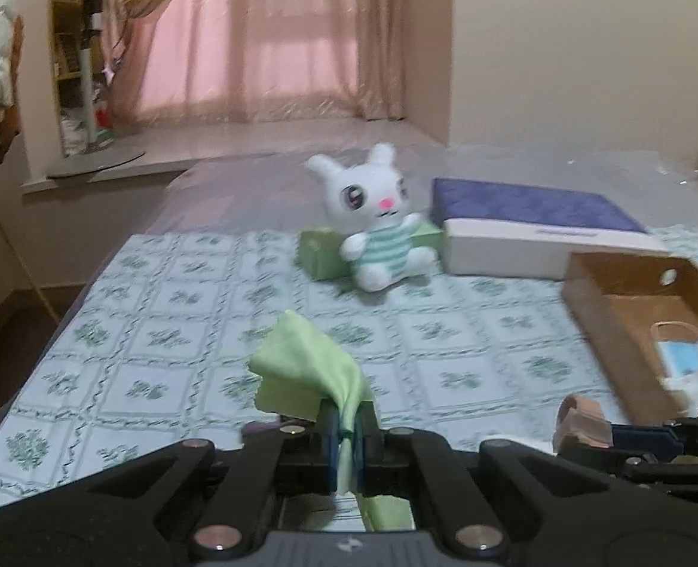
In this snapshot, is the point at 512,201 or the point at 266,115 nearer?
the point at 512,201

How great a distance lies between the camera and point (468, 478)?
0.077 metres

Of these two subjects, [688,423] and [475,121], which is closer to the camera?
[688,423]

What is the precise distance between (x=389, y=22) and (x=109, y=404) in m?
1.925

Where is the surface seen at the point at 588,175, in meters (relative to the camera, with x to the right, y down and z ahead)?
(0.688, -0.317, 1.127)

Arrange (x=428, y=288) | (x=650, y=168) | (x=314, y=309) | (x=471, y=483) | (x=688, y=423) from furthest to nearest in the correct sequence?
(x=650, y=168)
(x=428, y=288)
(x=314, y=309)
(x=688, y=423)
(x=471, y=483)

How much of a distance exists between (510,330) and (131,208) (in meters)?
1.294

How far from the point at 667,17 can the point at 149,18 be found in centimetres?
198.9

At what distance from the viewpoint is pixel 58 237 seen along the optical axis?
53.31 inches

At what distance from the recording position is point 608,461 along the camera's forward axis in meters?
0.164

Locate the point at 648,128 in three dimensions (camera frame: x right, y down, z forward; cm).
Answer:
(116.2, -61.5, 137.6)

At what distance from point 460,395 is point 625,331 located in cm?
17.8

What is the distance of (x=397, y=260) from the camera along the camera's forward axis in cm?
55.0

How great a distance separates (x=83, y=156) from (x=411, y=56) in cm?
137.1

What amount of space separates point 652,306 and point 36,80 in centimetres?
186.5

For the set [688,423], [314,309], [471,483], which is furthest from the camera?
[314,309]

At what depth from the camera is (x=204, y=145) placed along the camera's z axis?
4.881 ft

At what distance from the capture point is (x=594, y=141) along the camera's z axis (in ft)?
4.560

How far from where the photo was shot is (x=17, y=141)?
1177 millimetres

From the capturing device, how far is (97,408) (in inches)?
13.81

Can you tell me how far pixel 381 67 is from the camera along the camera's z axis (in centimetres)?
185.3

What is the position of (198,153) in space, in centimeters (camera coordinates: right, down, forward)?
(-49.9, -43.5, 138.8)

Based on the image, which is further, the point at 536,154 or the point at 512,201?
the point at 536,154
